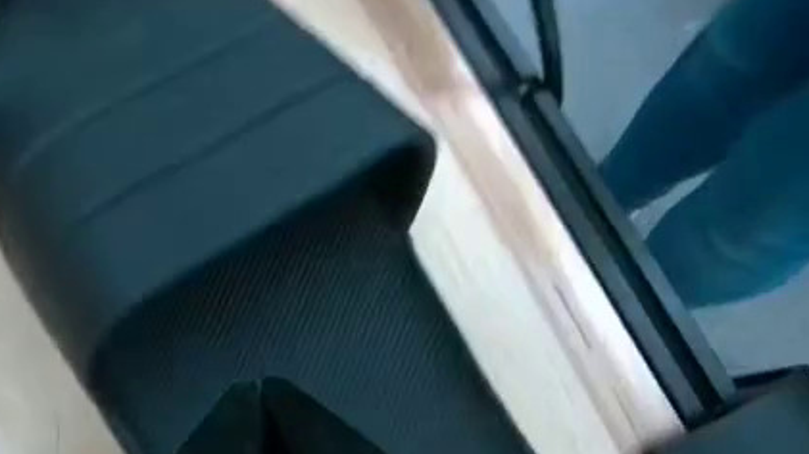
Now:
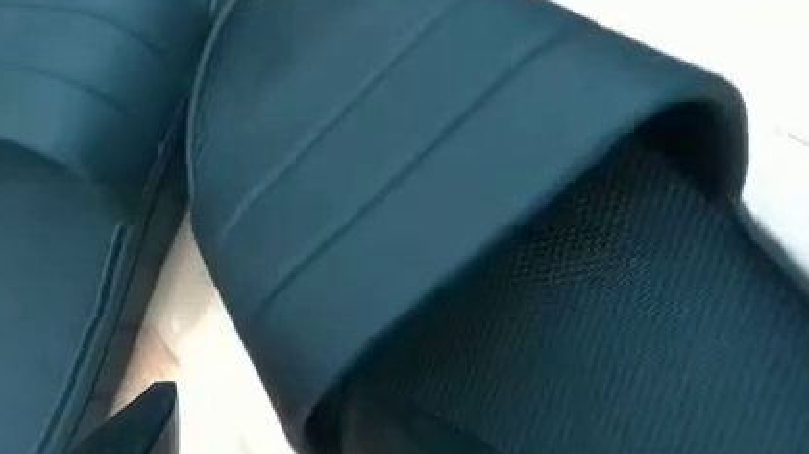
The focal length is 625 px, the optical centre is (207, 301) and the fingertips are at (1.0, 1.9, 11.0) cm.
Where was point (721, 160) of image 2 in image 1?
[408, 198]
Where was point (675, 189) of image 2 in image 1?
[372, 214]
